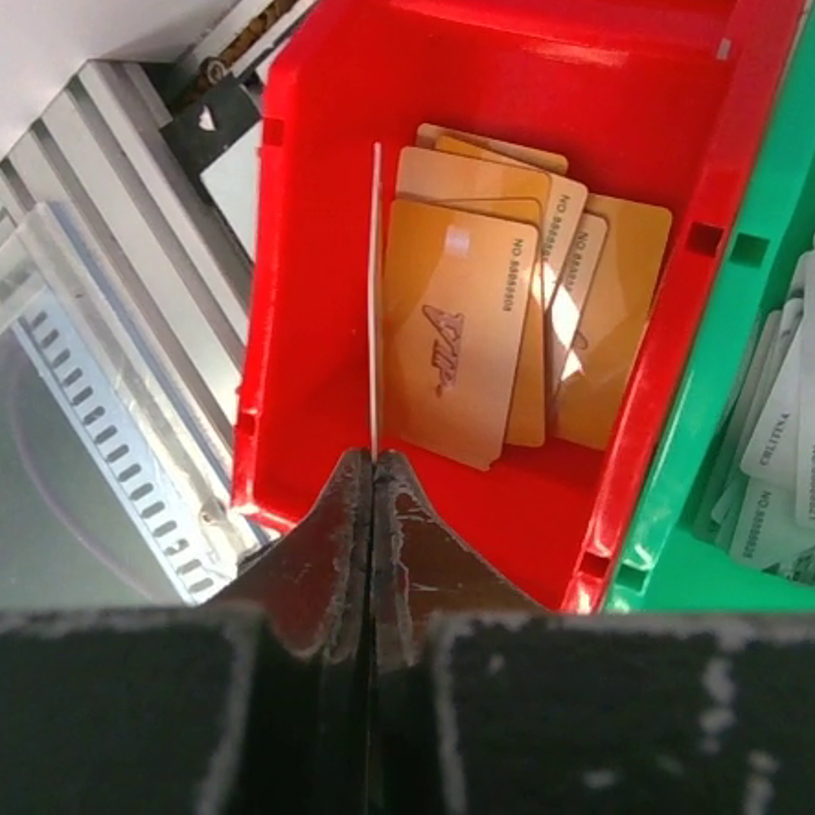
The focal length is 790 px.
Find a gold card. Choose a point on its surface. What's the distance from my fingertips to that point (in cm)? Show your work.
Where the fingertips would meet: at (374, 471), depth ≈ 14.9 cm
Gold card: at (457, 254), depth ≈ 26.9 cm
Ahead = object depth - fingertip depth = 26.9 - 14.9 = 12.0 cm
Right of the fingertips ≈ 2.7 cm
Down from the fingertips ≈ -5.9 cm
Total distance = sqrt(ahead^2 + right^2 + down^2) = sqrt(12.0^2 + 2.7^2 + (-5.9)^2) = 13.6 cm
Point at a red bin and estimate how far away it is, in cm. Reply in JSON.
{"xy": [420, 15], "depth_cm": 22.3}
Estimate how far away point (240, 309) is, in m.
0.332
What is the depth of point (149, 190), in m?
0.334
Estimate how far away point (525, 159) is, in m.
0.256
